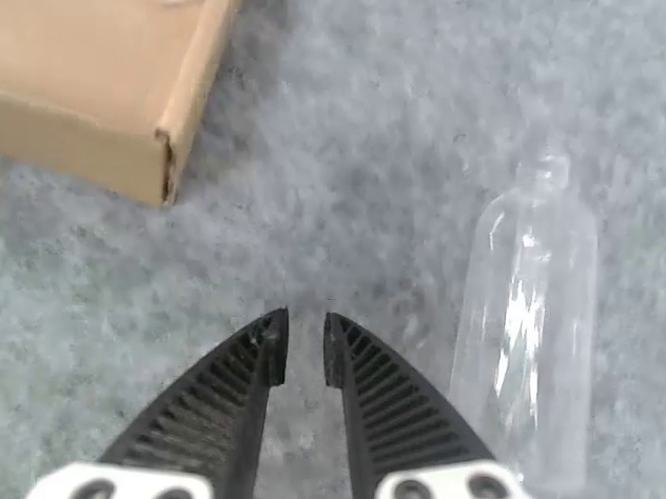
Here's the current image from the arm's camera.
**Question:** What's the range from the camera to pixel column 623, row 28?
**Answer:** About 0.240 m.

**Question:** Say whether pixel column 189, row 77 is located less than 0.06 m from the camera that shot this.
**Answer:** nope

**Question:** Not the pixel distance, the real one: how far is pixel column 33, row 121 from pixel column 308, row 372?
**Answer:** 0.103 m or so.

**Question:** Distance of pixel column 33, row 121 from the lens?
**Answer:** Maybe 0.116 m.

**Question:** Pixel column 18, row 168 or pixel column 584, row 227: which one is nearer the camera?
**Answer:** Pixel column 18, row 168, by the look of it.

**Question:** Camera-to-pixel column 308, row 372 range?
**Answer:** It's roughly 0.155 m from the lens.

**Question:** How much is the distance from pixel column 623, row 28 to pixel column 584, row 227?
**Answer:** Roughly 0.116 m in a straight line.

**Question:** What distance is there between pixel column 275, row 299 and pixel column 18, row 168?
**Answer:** ~0.085 m

